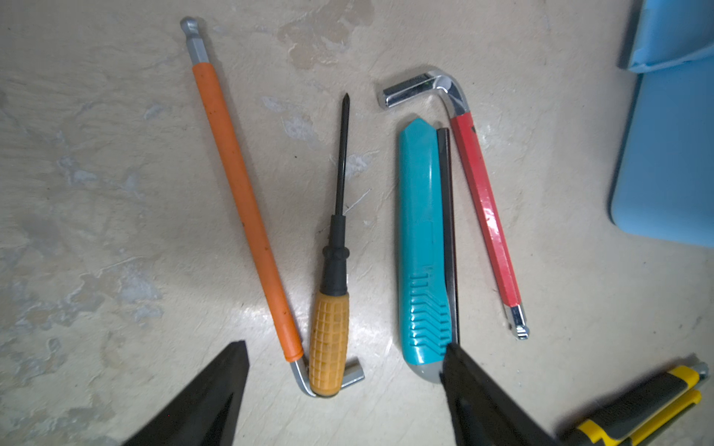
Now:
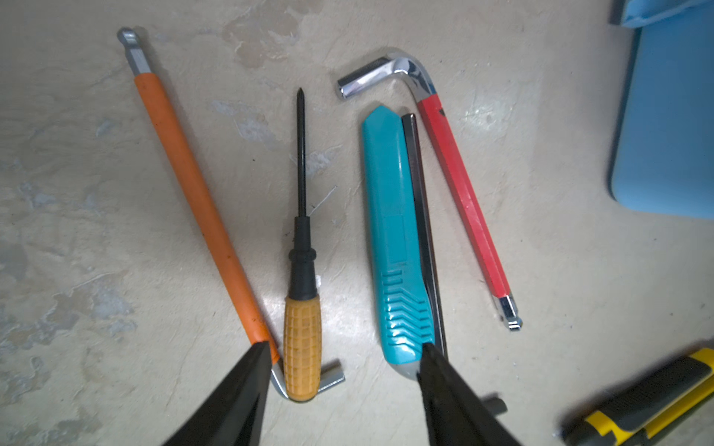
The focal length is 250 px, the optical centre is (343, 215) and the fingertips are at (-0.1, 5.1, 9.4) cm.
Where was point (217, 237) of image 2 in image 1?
[256, 228]
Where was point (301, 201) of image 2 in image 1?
[338, 200]
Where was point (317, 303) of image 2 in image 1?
[347, 300]
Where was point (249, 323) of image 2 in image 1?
[279, 315]
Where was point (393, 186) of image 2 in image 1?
[424, 194]
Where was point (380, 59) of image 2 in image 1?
[422, 75]
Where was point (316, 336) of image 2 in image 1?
[345, 332]
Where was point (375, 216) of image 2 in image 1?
[407, 220]
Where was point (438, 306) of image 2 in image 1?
[456, 311]
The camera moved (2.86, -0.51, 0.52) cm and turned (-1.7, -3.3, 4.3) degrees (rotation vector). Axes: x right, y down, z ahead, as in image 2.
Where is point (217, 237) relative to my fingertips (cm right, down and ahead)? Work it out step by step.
Same point in image 1: (256, 228)
Lens distortion: small
With the camera's turn undone = (256, 228) rotated by (1.7, 3.3, -4.3) degrees = (273, 226)
Shift in x = 273 - 217 = 56 px
Pixels from centre = 273 - 343 = -70 px
Depth = (focal length * move right - pixels from centre * move ahead) / shift = (250 * 2.86 - (-70) * 0.52) / 56 = (715 - (-36.4)) / 56 = 751.4 / 56 = 13.4 cm
Right of the camera = (x - centre x) * depth / focal length = (217 - 343) * 13.4 / 250 = -6.8 cm
Down from the camera = (y - centre y) * depth / focal length = (237 - 215) * 13.4 / 250 = 1.2 cm
Offset = (right, down, depth) - fingertips = (-6.8, 1.2, 13.4) - (-0.1, 5.1, 9.4) = (-6.7, -3.9, 4.0) cm
Would closing now pinch that exact spot? no
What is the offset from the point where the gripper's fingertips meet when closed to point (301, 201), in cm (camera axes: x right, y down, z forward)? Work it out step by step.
Same point in image 1: (338, 200)
Lens distortion: small
With the camera's turn undone = (338, 200) rotated by (1.7, 3.3, -4.3) degrees = (351, 192)
Shift in x = 351 - 301 = 50 px
Pixels from centre = 351 - 343 = 8 px
Depth = (focal length * move right - pixels from centre * move ahead) / shift = (250 * 2.86 - 8 * 0.52) / 50 = (715 - 4.16) / 50 = 710.84 / 50 = 14.2 cm
Right of the camera = (x - centre x) * depth / focal length = (301 - 343) * 14.2 / 250 = -2.4 cm
Down from the camera = (y - centre y) * depth / focal length = (201 - 215) * 14.2 / 250 = -0.8 cm
Offset = (right, down, depth) - fingertips = (-2.4, -0.8, 14.2) - (-0.1, 5.1, 9.4) = (-2.3, -5.9, 4.8) cm
Would closing now pinch that exact spot? no
